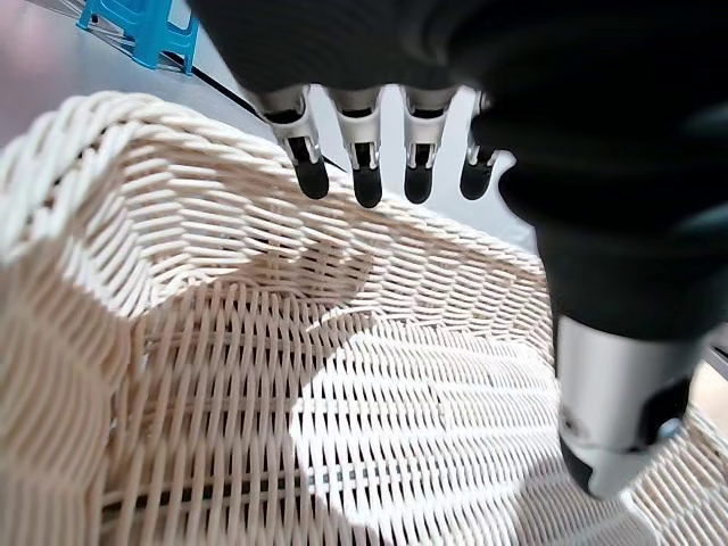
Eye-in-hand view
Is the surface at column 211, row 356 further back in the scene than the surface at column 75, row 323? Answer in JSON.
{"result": true}
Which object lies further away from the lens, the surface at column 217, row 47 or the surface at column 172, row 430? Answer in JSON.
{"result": "surface at column 172, row 430"}
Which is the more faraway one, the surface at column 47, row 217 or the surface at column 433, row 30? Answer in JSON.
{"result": "surface at column 47, row 217"}
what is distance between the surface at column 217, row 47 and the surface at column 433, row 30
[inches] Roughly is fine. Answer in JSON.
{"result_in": 2}
